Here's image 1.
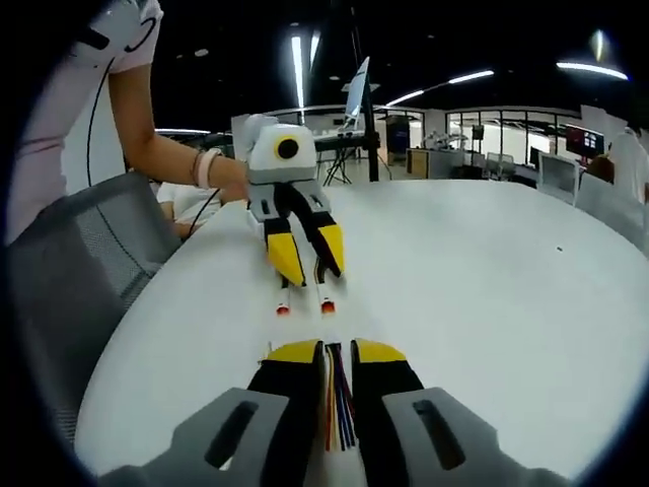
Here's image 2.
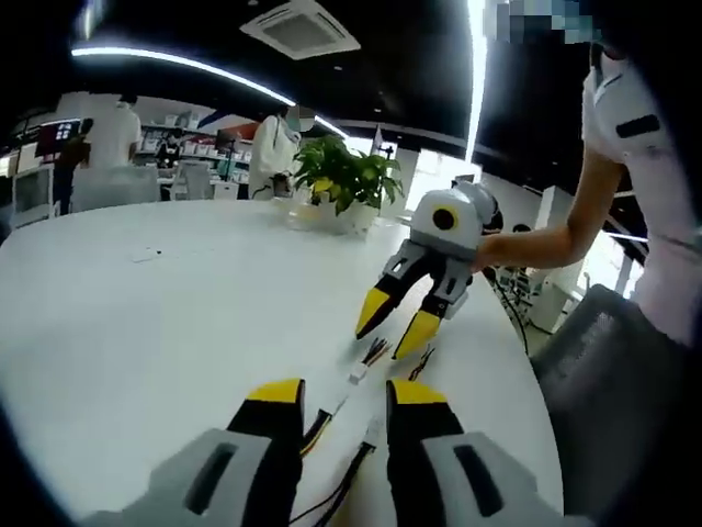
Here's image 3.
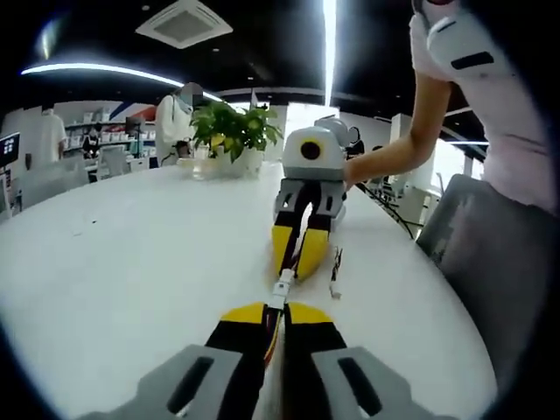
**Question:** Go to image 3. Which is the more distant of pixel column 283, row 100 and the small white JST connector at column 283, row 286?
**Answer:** Pixel column 283, row 100.

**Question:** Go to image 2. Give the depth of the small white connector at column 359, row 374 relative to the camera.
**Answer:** 0.19 meters.

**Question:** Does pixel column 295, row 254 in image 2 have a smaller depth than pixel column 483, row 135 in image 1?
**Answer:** Yes.

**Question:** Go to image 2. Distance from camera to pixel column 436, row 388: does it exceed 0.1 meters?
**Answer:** Yes.

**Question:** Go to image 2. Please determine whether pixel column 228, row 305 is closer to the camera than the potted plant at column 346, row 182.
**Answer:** Yes.

